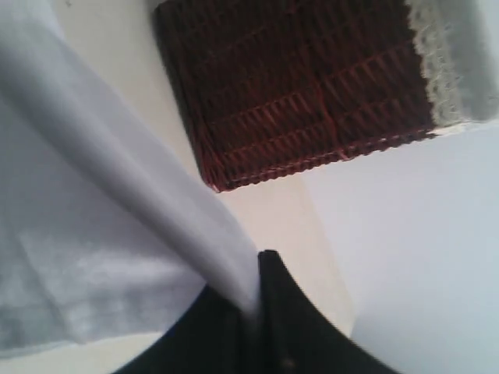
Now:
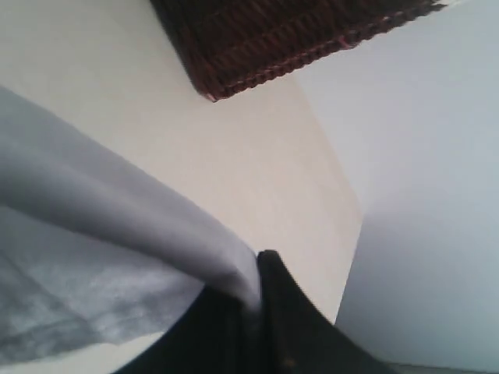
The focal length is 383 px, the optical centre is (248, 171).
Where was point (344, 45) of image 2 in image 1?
[343, 157]
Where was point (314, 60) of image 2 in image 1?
[315, 166]
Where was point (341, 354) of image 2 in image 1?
on the gripper
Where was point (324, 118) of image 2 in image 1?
[325, 215]
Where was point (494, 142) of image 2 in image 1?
[492, 258]
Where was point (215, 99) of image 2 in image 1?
[219, 190]
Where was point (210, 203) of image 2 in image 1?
hidden
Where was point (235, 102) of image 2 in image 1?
[240, 195]
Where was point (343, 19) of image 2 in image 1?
[344, 136]
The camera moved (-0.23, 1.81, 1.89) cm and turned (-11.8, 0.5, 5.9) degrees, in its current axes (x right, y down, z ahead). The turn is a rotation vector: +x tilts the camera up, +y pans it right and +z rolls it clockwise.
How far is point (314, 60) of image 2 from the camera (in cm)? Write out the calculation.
Same point in image 1: (315, 166)
Lens distortion: small
Corrected for the turn = (315, 166) rotated by (11.8, -0.5, -5.9) degrees = (308, 79)
Disparity in y = 79 − 60 = 19 px
Pixels from centre = 79 − 171 = -92 px
Depth = (focal length × move down − pixels from centre × move ahead) ÷ disparity = (383 × 1.81 − (-92) × 1.89) ÷ 19 = (693.23 − (-173.88)) ÷ 19 = 867.11 ÷ 19 = 45.6 cm
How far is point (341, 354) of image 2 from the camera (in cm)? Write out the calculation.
Same point in image 1: it moves with the camera, so can't triangulate
Estimated depth ≈ 6.6 cm
